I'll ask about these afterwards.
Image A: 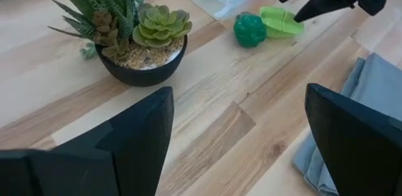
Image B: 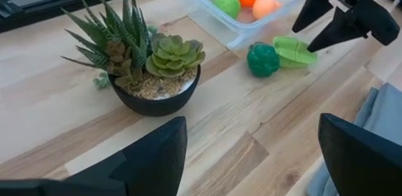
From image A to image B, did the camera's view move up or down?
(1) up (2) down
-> 1
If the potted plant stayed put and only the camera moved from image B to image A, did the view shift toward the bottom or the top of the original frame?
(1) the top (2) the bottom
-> 2
